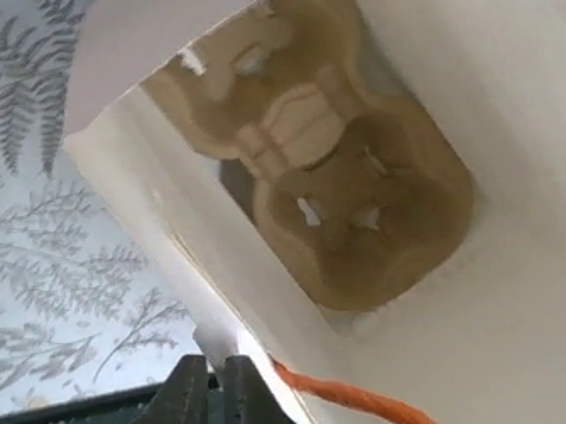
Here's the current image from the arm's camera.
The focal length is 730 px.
Operator: Estimate the camera's range to the surface at (38, 120). No need to be exact.
Robot: Around 37cm
Operator: What distance separates the surface at (146, 352) from the surface at (377, 200)? No need to be exact.
Robot: Around 16cm
Operator: i need the depth for the surface at (387, 171)
No need to be exact.
Robot: Around 35cm
